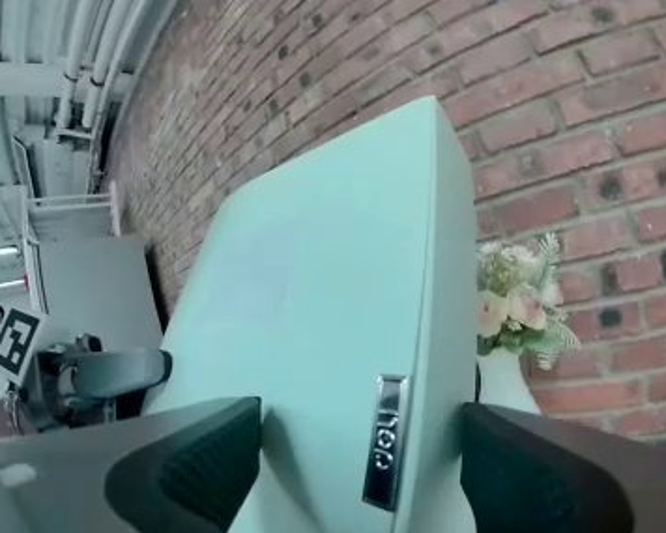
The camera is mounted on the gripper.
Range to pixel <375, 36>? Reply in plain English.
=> Maybe 432 millimeters.
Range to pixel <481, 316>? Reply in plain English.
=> Maybe 233 millimeters.
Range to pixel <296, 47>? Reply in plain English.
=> Maybe 555 millimeters.
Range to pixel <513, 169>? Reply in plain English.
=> Maybe 338 millimeters.
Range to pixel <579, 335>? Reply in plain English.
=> Maybe 306 millimeters.
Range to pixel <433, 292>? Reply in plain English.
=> Maybe 83 millimeters.
